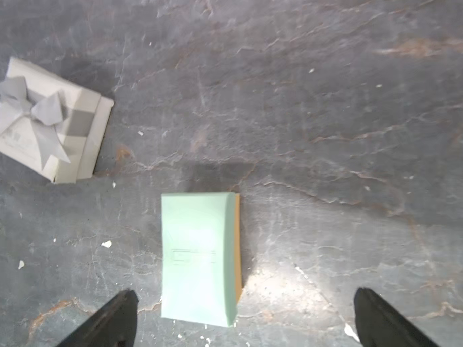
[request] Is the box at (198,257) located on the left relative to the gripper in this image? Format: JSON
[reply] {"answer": true}
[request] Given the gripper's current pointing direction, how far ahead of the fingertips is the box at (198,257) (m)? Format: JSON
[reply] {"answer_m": 0.049}
